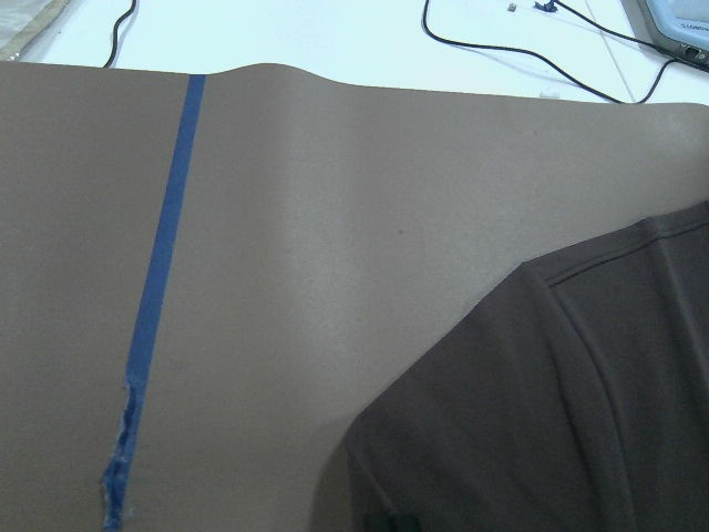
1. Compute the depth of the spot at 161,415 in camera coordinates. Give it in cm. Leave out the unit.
21.4
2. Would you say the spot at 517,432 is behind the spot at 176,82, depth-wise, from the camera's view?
No
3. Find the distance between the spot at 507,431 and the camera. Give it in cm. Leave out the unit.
22.6
